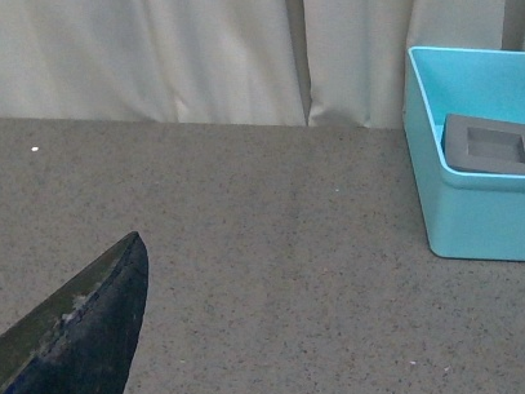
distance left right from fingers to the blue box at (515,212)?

Looks like 158 mm to the right.

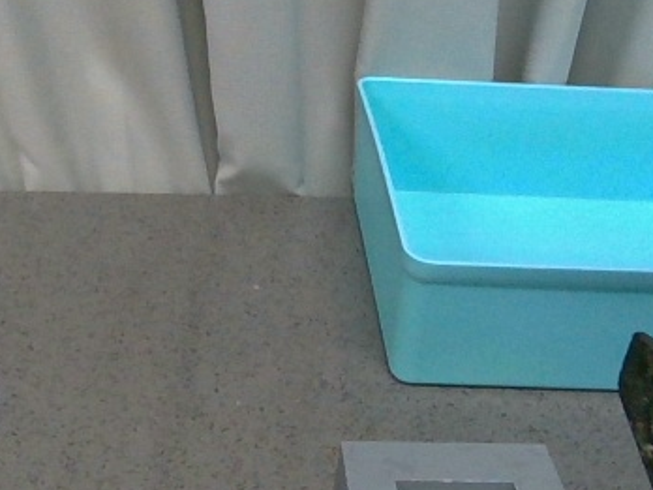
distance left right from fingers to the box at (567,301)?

Looks like 175 mm to the right.

